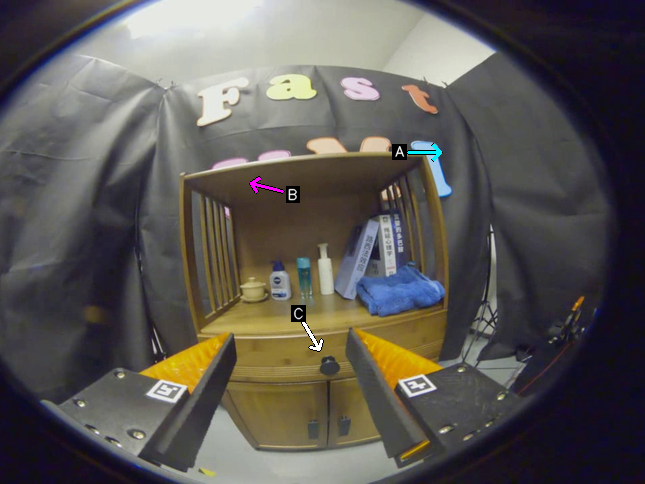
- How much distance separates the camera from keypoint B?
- 51.9 cm
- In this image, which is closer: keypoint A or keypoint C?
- Keypoint C
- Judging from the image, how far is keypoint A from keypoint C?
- 105.9 cm
